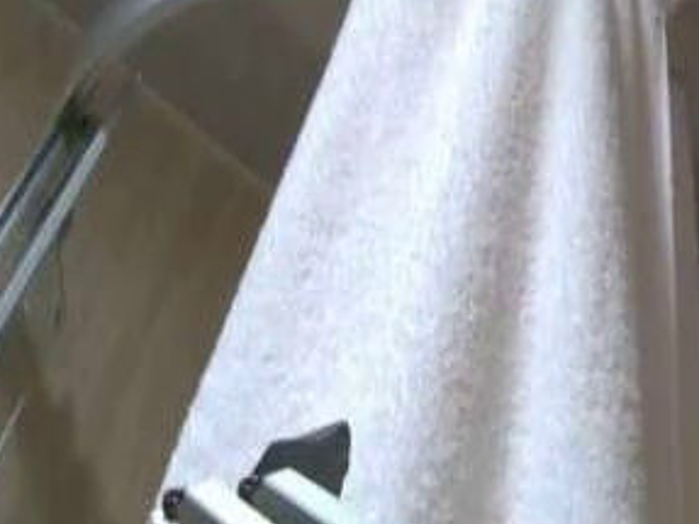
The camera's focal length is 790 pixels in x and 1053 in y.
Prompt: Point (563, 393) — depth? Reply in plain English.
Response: Point (563, 393) appears at a camera distance of 11.7 inches.

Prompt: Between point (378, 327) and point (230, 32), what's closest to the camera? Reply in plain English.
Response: From the camera's viewpoint, the closer of point (378, 327) and point (230, 32) is point (378, 327).

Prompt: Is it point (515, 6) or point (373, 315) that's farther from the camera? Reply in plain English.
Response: Of point (515, 6) and point (373, 315), the one with the larger depth is point (515, 6).

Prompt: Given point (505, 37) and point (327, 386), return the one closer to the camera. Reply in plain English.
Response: Point (505, 37) and point (327, 386) differ in depth, and the closer of them is point (327, 386).

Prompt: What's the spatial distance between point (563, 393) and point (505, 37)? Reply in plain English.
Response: Going straight from point (563, 393) to point (505, 37) covers 7.2 inches.

